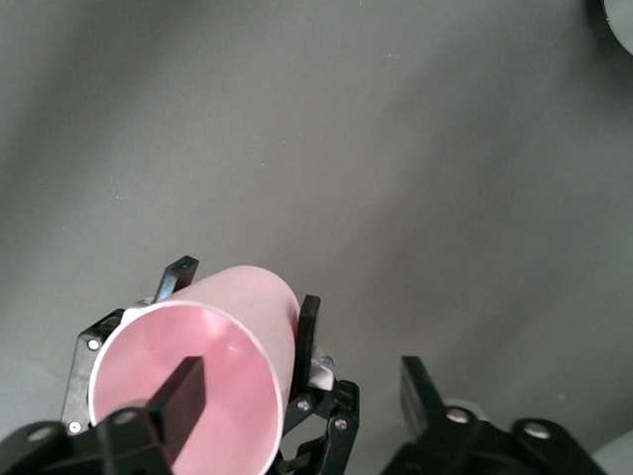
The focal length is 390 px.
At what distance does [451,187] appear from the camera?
0.513m

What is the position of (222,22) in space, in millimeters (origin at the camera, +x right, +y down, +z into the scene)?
(-108, -247, 441)

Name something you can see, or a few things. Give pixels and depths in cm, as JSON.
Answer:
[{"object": "cup", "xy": [213, 347], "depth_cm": 21.2}]

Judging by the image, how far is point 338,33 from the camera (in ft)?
1.448

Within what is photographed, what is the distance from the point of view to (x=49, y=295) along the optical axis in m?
0.608

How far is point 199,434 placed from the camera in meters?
0.180

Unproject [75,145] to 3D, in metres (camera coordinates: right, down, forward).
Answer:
(-0.318, -0.121, 0.507)

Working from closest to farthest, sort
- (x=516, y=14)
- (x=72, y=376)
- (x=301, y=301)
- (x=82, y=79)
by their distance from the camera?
(x=72, y=376) → (x=516, y=14) → (x=82, y=79) → (x=301, y=301)

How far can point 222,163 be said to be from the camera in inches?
20.07

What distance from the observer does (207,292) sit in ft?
0.523

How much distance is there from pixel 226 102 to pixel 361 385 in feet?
1.640

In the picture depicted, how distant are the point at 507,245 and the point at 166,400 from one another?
532 mm

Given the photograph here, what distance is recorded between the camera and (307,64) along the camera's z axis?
1.496 ft

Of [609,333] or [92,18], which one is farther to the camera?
[609,333]

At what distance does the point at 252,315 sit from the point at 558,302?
1.922 feet

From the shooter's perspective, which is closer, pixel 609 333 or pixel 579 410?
pixel 609 333

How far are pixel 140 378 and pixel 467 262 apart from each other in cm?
48.6

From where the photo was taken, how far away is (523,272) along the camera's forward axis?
1.845 feet
